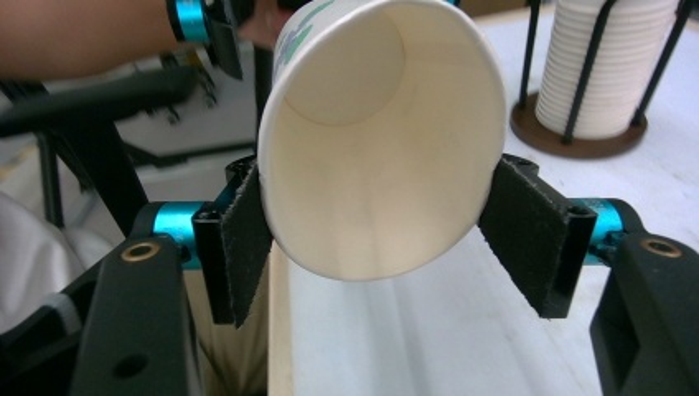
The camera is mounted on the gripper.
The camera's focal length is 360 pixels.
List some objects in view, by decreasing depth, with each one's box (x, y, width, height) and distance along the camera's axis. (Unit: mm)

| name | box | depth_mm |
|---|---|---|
| black wire cup holder | [511, 0, 185, 158] | 318 |
| stacked white paper lids | [536, 0, 142, 139] | 239 |

